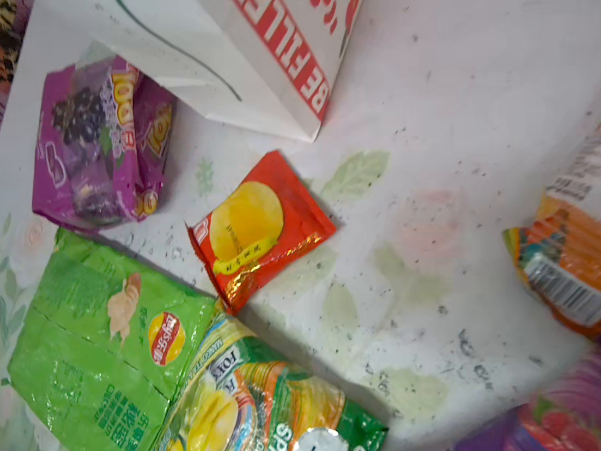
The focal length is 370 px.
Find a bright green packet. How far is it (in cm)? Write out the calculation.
Pixel: (116, 325)
Edge pixels: (61, 442), (140, 263)
Apparent size = √((140 - 61)² + (442 - 263)²) = 196 px
True size ≈ 17.4 cm
Distance = focal length · true size / apparent size = 370 · 17.4 / 196 = 32.8 cm
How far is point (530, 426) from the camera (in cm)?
15.9
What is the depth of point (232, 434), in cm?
23.2
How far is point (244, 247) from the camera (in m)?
0.266
